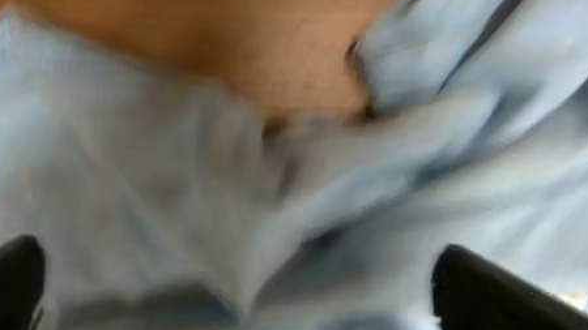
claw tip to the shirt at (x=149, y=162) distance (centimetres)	7.8
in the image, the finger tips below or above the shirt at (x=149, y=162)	below
